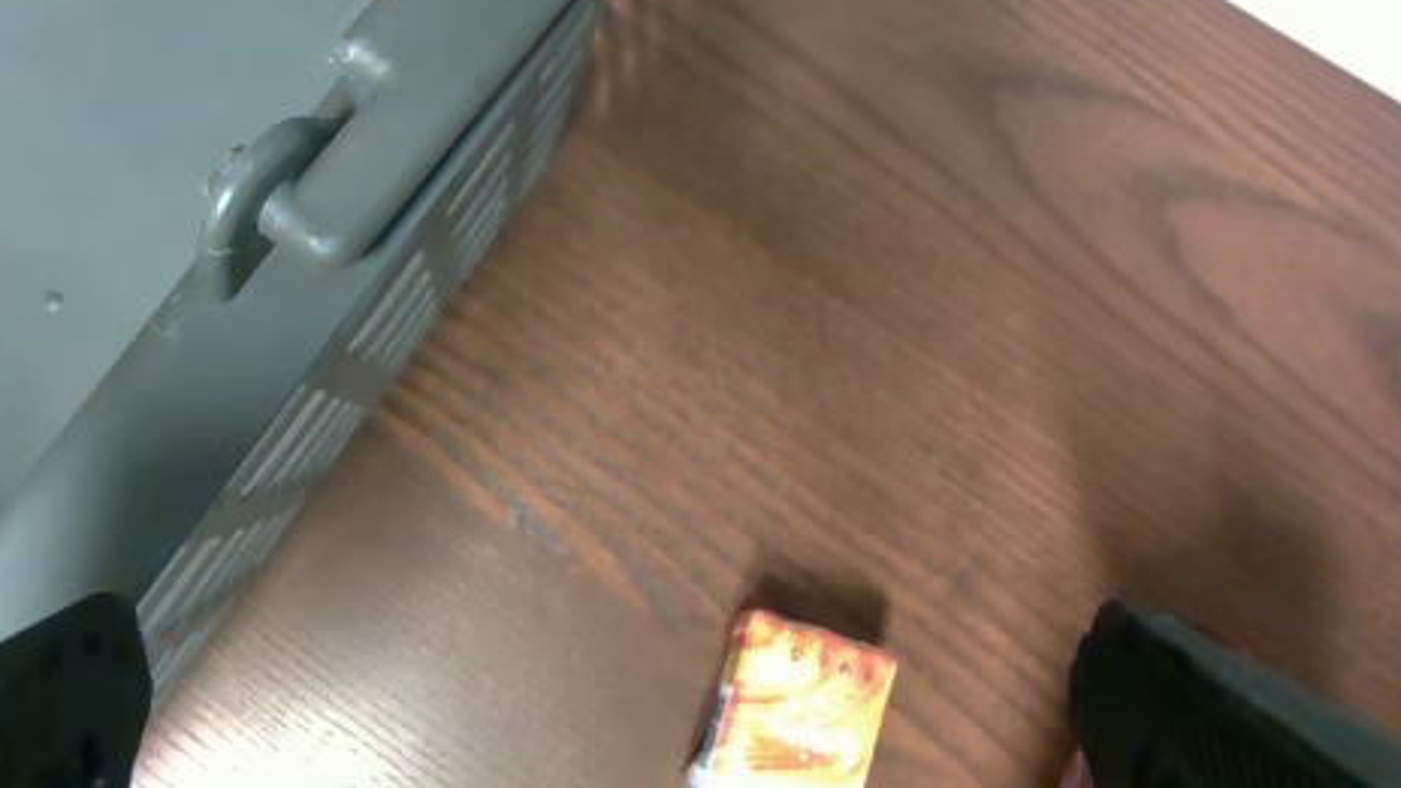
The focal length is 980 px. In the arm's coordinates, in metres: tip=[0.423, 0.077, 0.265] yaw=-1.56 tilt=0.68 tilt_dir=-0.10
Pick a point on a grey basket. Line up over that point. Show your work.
Grey basket: pixel (28, 330)
Where the gripper would land: (534, 561)
Offset right in the picture ≈ -0.188 m
Offset up in the picture ≈ 0.080 m
Picture right, in the arm's axes = (cos(yaw), sin(yaw)) = (cos(-1.56), sin(-1.56)) = (0.011, -1.000)
Picture up, in the arm's axes = (-sin(yaw), cos(yaw)) = (1.000, 0.011)
Move = offset right * picture right + offset up * picture up = -0.188 * (0.011, -1.000) + 0.080 * (1.000, 0.011) = (0.078, 0.189) m
Goal = tip + move = (0.423, 0.077) + (0.078, 0.189) = (0.501, 0.266) m
Length of the move = sqrt(0.078^2 + 0.189^2) = 0.204 m
Lined up already (within 0.02 m)? 0.204 >= 0.02, so no
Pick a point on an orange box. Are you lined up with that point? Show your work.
Orange box: pixel (780, 771)
Where the gripper would land: (534, 561)
Offset right in the picture ≈ 0.081 m
Offset up in the picture ≈ -0.067 m
Picture right, in the arm's axes = (cos(yaw), sin(yaw)) = (cos(-1.56), sin(-1.56)) = (0.011, -1.000)
Picture up, in the arm's axes = (-sin(yaw), cos(yaw)) = (1.000, 0.011)
Move = offset right * picture right + offset up * picture up = 0.081 * (0.011, -1.000) + (-0.067) * (1.000, 0.011) = (-0.066, -0.082) m
Goal = tip + move = (0.423, 0.077) + (-0.066, -0.082) = (0.357, -0.005) m
Length of the move = sqrt((-0.066)^2 + (-0.082)^2) = 0.105 m
Lined up (within 0.02 m)? 0.105 >= 0.02, so no
